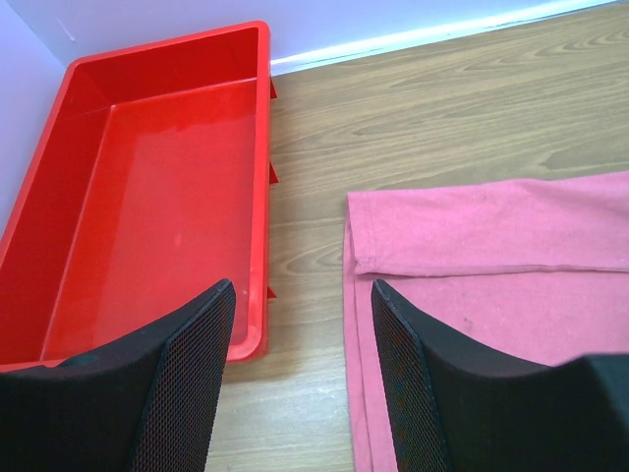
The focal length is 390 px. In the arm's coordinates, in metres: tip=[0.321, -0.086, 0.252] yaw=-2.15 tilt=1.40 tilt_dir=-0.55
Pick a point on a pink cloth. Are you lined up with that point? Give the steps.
Pink cloth: at (518, 263)
Spot straight below the gripper: (352, 387)
Offset right in the image ≈ 0.166 m
Offset up in the image ≈ 0.108 m
Image right, in the arm's axes = (cos(yaw), sin(yaw)) = (cos(-2.15), sin(-2.15)) = (-0.547, -0.837)
Image up, in the arm's axes = (-sin(yaw), cos(yaw)) = (0.837, -0.547)
Move = offset right * image right + offset up * image up = 0.166 * (-0.547, -0.837) + 0.108 * (0.837, -0.547) = (0.000, -0.198) m
New position = tip + move = (0.321, -0.086) + (0.000, -0.198) = (0.321, -0.284) m
Distance to move = sqrt(0.000^2 + (-0.198)^2) = 0.198 m
Lined up (within 0.02 m)? 0.198 >= 0.02, so no
